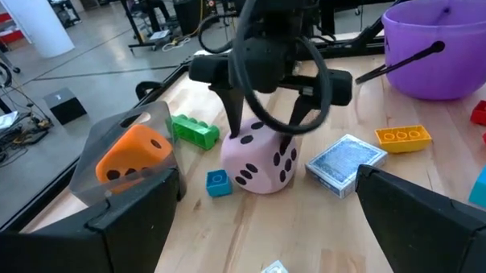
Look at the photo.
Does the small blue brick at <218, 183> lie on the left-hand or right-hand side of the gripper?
Left, I think.

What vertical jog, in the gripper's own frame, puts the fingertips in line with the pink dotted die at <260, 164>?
Move 89 millimeters down.

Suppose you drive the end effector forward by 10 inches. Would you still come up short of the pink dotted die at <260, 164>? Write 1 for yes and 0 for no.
0

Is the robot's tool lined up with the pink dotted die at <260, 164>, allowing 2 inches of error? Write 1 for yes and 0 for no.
0

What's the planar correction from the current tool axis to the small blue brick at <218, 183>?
Go 50 millimeters left and 139 millimeters down.

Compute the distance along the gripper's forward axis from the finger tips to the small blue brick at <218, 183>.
Roughly 222 millimeters.

